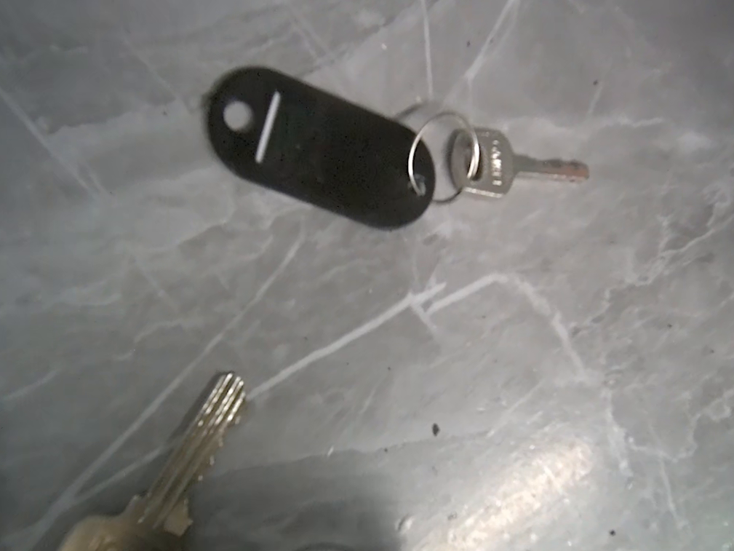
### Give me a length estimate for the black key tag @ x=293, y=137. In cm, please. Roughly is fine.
5cm.

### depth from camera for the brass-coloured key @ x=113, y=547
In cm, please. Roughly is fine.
10cm.

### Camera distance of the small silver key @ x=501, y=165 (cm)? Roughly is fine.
11cm.

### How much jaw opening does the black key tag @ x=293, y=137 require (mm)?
22mm.

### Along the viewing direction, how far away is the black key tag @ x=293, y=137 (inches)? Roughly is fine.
4in.

